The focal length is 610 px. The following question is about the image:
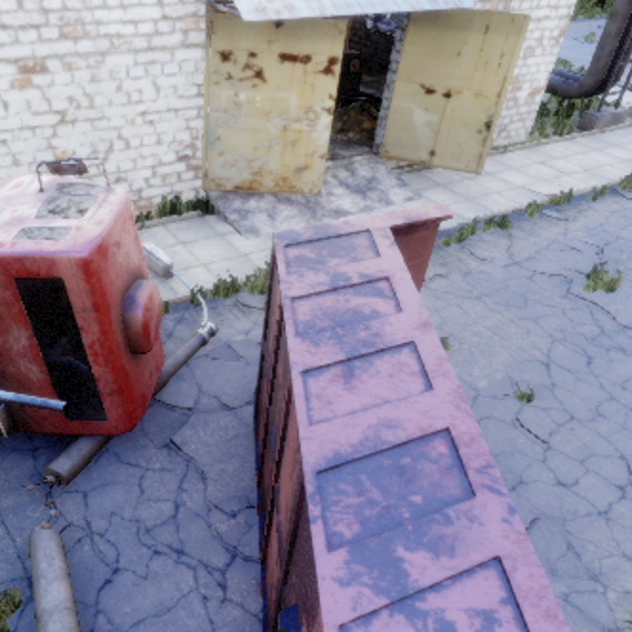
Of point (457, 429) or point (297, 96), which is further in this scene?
point (297, 96)

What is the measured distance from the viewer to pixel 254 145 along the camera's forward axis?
14293 millimetres

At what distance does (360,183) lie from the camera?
54.6ft

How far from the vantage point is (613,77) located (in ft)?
73.5

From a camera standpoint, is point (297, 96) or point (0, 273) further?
point (297, 96)

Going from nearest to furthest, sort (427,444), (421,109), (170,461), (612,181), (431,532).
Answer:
(431,532) < (427,444) < (170,461) < (421,109) < (612,181)

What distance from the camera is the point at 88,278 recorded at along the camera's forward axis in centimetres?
654

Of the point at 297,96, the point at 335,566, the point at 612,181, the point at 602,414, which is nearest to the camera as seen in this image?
the point at 335,566

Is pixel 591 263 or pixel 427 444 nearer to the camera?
pixel 427 444

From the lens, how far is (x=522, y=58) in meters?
19.3

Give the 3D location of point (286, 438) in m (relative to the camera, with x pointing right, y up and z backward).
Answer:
(-0.31, -1.17, -5.74)

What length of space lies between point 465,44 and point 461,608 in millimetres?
14916

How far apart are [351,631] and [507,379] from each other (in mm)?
7848

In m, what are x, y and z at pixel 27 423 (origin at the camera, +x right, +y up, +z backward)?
(-3.97, -1.49, -7.79)

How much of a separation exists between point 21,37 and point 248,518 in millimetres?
9303

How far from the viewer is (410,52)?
53.2 ft

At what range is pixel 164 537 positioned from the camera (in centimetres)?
724

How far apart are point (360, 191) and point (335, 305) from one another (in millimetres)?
10520

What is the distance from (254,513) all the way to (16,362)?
11.8 ft

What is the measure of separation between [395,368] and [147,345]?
3408mm

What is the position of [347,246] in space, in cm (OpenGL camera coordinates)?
(31, 81, -744)

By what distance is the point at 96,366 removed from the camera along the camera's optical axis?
7.16 m

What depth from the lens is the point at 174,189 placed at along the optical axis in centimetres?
1417
